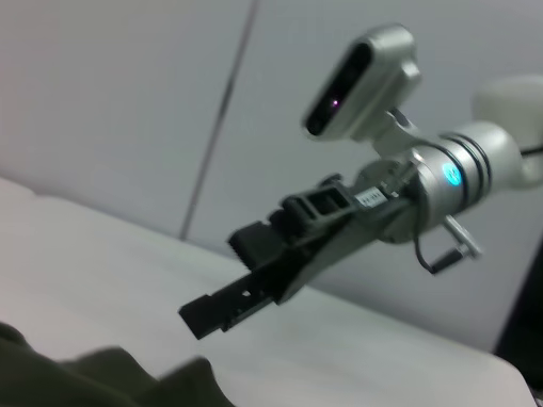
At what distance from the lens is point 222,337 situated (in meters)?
0.559

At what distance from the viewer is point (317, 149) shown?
738 mm

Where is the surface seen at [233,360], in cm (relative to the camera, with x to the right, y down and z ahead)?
(-3.1, 12.6, 52.2)

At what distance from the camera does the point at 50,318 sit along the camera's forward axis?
49.8 cm

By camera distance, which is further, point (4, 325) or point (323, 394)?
point (323, 394)

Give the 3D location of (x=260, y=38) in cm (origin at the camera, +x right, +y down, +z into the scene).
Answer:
(-1.2, -18.6, 72.8)

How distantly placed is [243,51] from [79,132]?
0.750 ft

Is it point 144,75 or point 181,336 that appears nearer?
point 181,336

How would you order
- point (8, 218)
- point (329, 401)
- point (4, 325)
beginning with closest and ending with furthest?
point (4, 325) → point (329, 401) → point (8, 218)

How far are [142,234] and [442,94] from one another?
37.3cm

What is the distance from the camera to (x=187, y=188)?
777 mm

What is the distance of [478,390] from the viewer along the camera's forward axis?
2.038ft

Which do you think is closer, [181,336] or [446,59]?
[181,336]

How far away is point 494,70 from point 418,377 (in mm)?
328

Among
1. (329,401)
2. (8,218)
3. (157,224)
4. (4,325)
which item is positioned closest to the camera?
(4,325)

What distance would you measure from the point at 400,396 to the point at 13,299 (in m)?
0.325

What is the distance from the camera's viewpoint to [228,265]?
0.747 metres

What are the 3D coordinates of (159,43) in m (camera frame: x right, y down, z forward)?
(-0.130, -0.187, 0.752)

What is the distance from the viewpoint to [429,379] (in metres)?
0.609

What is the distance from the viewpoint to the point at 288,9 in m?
0.716

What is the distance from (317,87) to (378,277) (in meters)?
0.230

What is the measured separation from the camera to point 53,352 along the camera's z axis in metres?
0.453

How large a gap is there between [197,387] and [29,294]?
19.5 cm
